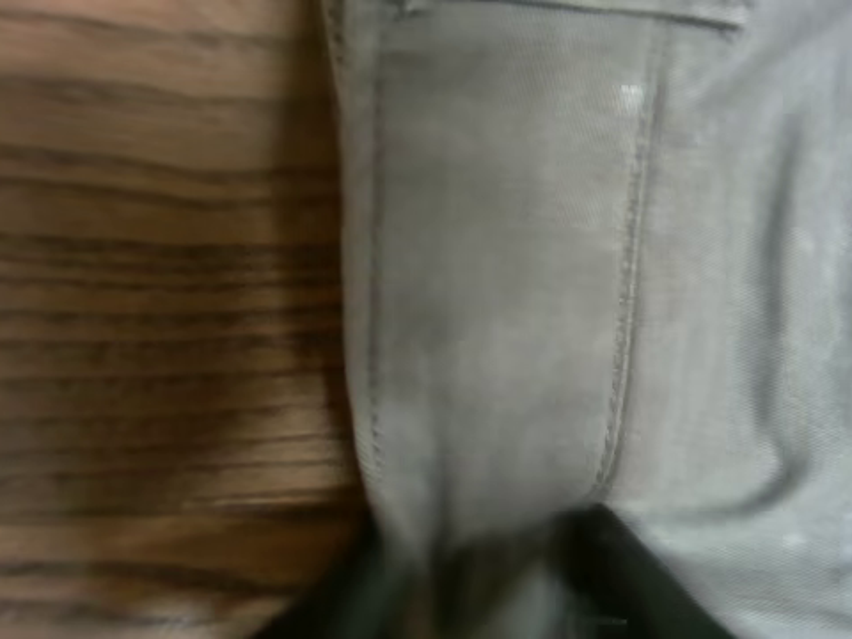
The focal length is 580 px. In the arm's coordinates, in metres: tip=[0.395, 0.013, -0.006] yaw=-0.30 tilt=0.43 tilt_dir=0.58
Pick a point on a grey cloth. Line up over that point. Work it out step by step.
Grey cloth: pixel (670, 329)
Spot straight below the gripper: (485, 506)
Offset right in the image: about 0.038 m
Offset up in the image: about 0.030 m
Image right, in the arm's axes = (cos(yaw), sin(yaw)) = (cos(-0.30), sin(-0.30)) = (0.955, -0.296)
Image up, in the arm's axes = (-sin(yaw), cos(yaw)) = (0.296, 0.955)
Move = offset right * image right + offset up * image up = 0.038 * (0.955, -0.296) + 0.030 * (0.296, 0.955) = (0.045, 0.017) m
Goal = tip + move = (0.395, 0.013) + (0.045, 0.017) = (0.440, 0.030) m
Length of the move = sqrt(0.045^2 + 0.017^2) = 0.048 m
Already lined up (within 0.02 m)? 0.048 >= 0.02, so no
